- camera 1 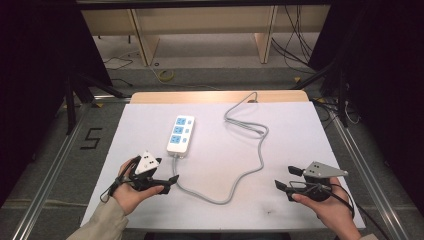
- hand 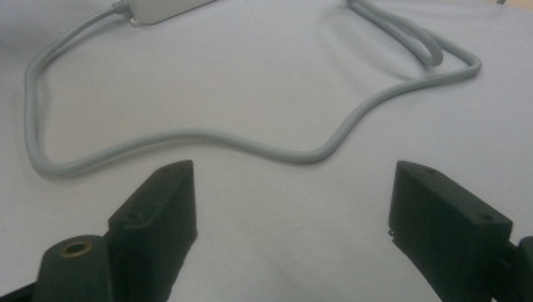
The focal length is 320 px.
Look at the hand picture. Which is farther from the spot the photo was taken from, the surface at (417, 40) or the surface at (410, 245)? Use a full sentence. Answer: For the surface at (417, 40) versus the surface at (410, 245), the deeper object is the surface at (417, 40).
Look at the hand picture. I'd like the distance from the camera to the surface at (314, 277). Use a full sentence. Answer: From where the picture was taken, the surface at (314, 277) is about 16.1 cm away.
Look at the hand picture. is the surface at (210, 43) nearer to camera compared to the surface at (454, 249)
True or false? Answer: False.
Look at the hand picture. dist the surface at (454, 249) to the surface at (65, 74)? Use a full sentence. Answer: A straight line from the surface at (454, 249) to the surface at (65, 74) would be 32.8 cm long.
